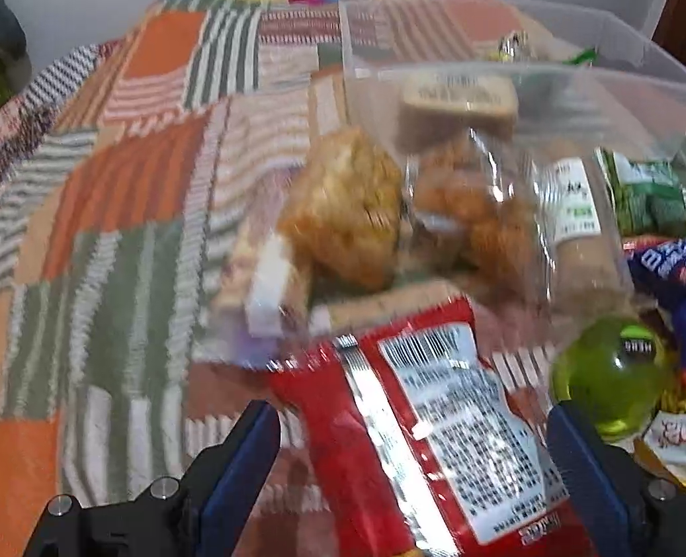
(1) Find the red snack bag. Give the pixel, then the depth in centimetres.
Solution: [425, 453], 11.8 cm
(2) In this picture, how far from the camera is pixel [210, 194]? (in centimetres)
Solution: 27.2
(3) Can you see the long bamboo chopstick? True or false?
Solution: False
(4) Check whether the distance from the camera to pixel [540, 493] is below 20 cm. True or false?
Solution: True
